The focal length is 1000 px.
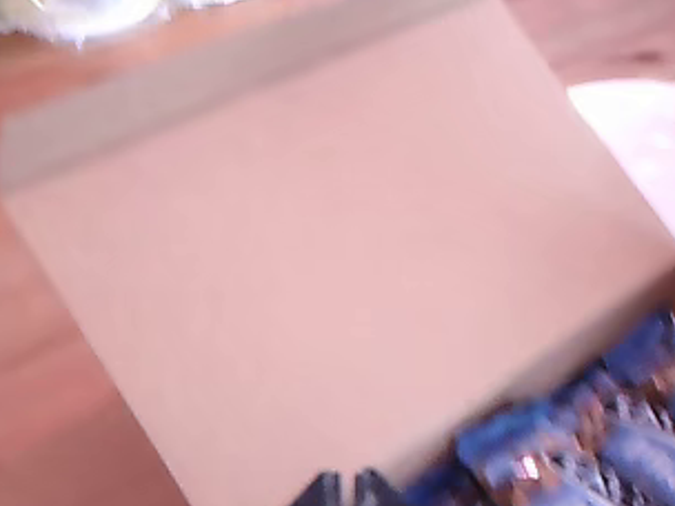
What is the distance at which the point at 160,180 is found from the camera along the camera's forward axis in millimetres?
334

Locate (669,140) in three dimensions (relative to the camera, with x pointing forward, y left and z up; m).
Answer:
(0.598, -0.195, 0.066)

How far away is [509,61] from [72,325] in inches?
9.29

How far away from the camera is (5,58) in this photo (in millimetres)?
652

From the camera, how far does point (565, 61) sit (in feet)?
2.250

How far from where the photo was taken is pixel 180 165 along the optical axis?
339 mm

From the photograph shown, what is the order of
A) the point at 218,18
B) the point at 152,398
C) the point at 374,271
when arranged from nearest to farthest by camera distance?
the point at 152,398, the point at 374,271, the point at 218,18

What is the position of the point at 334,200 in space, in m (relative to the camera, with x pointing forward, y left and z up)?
(0.355, 0.001, 0.018)

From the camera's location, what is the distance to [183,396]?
307 mm

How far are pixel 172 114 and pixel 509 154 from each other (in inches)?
5.19

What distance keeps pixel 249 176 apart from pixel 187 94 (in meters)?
0.035

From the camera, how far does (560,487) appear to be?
33.2 cm

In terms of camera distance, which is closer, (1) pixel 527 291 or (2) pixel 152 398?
(2) pixel 152 398

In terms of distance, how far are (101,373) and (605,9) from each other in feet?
1.568

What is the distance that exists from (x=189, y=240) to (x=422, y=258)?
0.277 ft

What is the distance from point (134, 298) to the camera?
12.39 inches

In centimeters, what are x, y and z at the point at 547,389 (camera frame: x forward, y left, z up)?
(37.9, -7.9, -5.2)

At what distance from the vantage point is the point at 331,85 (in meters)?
0.373

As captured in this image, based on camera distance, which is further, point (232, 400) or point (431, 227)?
point (431, 227)

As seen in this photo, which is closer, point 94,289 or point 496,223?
point 94,289

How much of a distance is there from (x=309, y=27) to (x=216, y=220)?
0.083 meters

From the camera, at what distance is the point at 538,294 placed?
1.214ft

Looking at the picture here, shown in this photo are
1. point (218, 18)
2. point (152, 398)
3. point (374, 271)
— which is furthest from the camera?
point (218, 18)
